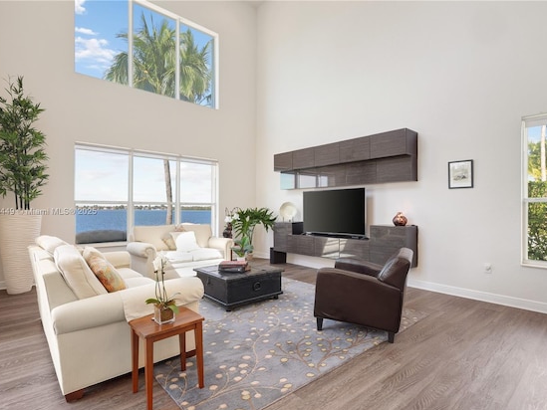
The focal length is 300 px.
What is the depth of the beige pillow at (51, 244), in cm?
272.5
